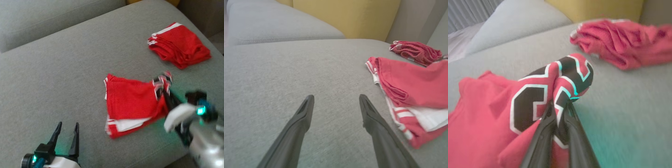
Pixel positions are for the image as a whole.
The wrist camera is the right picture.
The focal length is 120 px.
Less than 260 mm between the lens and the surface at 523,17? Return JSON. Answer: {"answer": false}
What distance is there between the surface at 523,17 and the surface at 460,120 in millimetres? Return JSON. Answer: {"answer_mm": 639}
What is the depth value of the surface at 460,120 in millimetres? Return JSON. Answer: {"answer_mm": 135}
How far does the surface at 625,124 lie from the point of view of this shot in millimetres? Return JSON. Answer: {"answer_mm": 128}
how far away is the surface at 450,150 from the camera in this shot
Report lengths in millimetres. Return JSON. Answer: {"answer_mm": 110}
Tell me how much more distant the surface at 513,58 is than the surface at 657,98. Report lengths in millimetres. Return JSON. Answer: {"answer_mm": 125}
